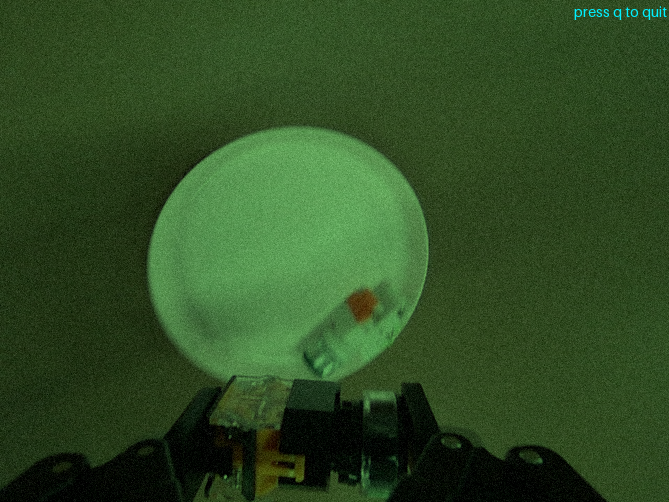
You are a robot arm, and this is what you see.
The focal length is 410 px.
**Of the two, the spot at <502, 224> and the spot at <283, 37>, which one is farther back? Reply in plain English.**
As for the spot at <502, 224> and the spot at <283, 37>, the farther away is the spot at <502, 224>.

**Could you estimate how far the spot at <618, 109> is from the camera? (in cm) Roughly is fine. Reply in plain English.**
The spot at <618, 109> appears at a camera distance of 30 cm.

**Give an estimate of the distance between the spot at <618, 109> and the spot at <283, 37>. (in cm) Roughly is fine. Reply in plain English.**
Measured in 3D, the distance from the spot at <618, 109> to the spot at <283, 37> is 26 cm.

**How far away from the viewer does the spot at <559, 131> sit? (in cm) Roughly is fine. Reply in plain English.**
From the viewpoint of this photo, the spot at <559, 131> is 30 cm away.

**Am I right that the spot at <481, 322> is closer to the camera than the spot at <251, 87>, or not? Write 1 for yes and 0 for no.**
0

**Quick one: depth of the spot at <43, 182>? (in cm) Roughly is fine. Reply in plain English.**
The spot at <43, 182> is at a depth of 23 cm.

